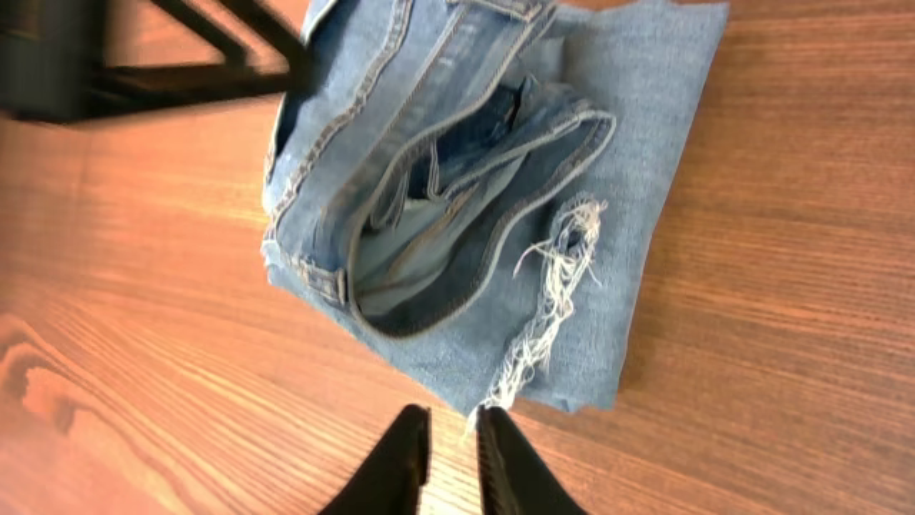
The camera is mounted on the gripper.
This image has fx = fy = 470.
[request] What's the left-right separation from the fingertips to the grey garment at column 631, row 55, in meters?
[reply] Centering the tool tip on the grey garment at column 631, row 55 calls for a sideways translation of 0.086 meters to the right.
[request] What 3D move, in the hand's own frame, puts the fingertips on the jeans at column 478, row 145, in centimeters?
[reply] The TCP reaches the jeans at column 478, row 145 after a tool-frame translation of 1.2 centimeters to the right, 2.5 centimeters up and 16.5 centimeters forward.
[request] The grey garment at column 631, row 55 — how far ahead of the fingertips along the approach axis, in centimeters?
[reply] In the pointing direction, the distance still to close between the jaws and the grey garment at column 631, row 55 is 17.6 centimeters.
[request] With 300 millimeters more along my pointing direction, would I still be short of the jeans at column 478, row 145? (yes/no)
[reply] No
